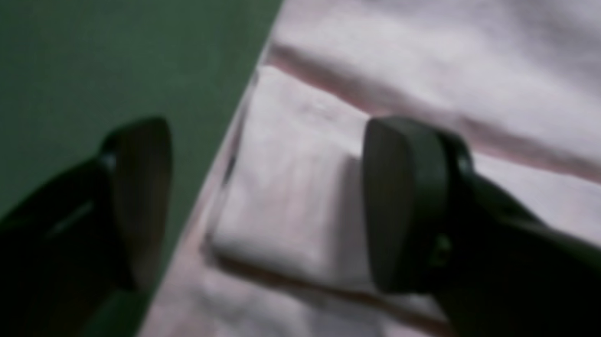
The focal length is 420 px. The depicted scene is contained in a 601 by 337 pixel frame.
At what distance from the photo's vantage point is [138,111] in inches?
5.35

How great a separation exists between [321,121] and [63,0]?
0.328 ft

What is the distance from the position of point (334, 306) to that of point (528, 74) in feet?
0.326

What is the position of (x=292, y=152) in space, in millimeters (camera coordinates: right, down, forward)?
(-3, -5, 133)

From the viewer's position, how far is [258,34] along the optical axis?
0.143 metres

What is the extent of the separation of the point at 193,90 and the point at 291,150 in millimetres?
40

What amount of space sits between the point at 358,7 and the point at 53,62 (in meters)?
0.105

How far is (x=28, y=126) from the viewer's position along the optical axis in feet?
0.436

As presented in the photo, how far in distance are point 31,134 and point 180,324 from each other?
0.262 ft

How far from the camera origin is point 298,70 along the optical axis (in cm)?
13.8

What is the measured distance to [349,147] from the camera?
5.30 inches

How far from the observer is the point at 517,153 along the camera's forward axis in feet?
0.459

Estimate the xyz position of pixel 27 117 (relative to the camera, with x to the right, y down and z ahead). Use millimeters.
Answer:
(-92, -17, 133)

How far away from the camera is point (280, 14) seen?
5.57 inches

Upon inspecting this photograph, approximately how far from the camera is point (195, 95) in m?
0.138

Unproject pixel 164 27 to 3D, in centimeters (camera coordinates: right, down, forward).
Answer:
(-4.7, -4.9, 14.1)

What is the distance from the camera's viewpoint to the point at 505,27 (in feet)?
0.471

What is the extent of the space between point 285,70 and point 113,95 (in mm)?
59
